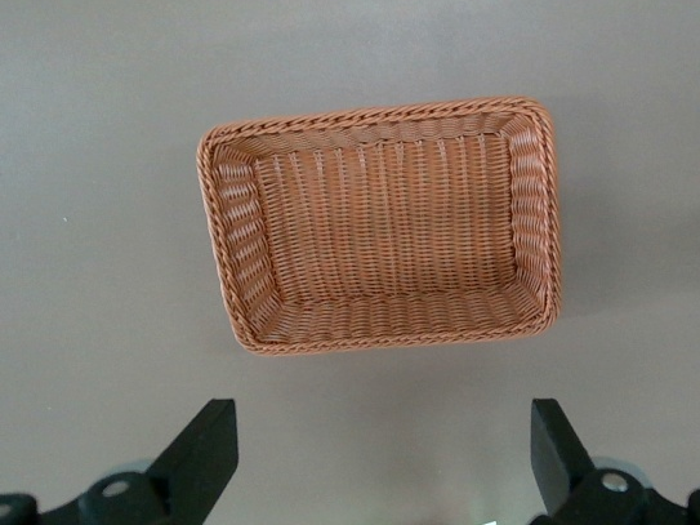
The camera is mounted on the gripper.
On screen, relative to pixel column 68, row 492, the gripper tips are higher.
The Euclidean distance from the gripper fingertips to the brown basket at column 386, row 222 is 387 mm.
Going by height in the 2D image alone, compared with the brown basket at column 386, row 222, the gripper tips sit lower.
